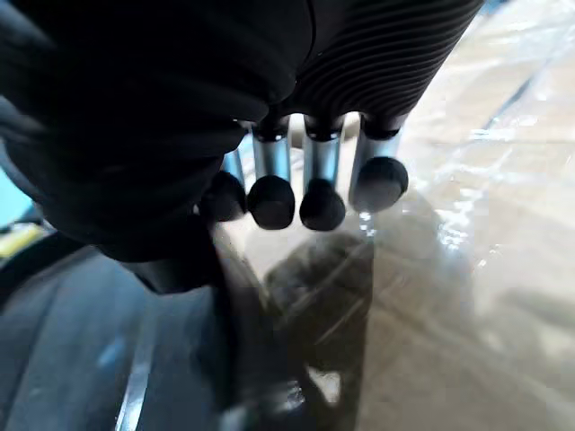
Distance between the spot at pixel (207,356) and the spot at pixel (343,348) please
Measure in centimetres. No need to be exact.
8 centimeters
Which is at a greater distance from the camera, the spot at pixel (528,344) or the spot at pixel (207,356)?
The spot at pixel (207,356)
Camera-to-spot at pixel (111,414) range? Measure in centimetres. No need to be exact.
15 centimeters
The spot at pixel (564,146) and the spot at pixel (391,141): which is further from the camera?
The spot at pixel (564,146)
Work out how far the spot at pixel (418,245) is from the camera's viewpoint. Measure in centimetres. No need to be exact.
13 centimeters
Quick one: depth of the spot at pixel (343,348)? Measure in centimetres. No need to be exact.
12 centimeters
